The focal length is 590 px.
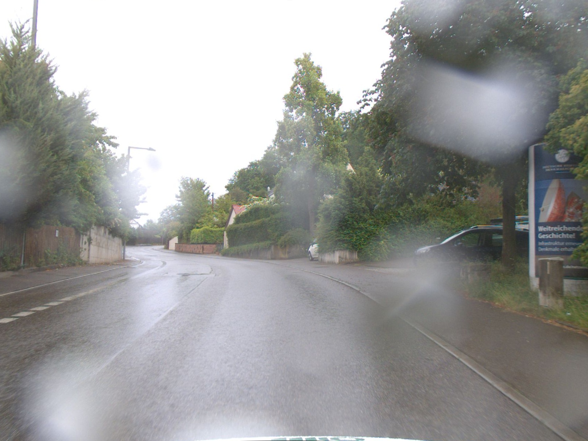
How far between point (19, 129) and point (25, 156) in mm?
974

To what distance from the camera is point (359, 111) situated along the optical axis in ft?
58.0

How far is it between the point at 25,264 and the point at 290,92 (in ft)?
112

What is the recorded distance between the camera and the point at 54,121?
561 inches

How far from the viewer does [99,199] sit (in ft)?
85.8

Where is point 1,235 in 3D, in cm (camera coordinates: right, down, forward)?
(-762, 36, 1536)

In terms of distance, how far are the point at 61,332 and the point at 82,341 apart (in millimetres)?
768

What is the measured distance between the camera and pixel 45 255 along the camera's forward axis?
18486 mm

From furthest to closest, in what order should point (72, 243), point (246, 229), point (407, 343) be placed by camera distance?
point (246, 229) > point (72, 243) > point (407, 343)

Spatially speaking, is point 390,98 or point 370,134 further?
point 370,134

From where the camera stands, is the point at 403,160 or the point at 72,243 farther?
the point at 72,243

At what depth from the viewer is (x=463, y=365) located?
250 inches

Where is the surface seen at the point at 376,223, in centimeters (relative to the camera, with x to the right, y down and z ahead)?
(426, 14, 3081)

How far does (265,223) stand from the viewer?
169ft

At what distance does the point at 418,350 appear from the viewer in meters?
7.03

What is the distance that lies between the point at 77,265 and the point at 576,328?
18411 mm

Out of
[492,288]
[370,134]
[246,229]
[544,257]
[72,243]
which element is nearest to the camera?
[544,257]

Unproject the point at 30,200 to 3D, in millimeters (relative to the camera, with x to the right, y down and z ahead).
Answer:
(-6931, -504, 15512)

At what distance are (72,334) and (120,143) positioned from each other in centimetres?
1847

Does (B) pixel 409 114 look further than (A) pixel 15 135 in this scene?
Yes

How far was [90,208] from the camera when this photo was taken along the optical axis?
2313cm

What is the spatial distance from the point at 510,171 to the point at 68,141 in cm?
1131

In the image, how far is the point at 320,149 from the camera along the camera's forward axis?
46561mm
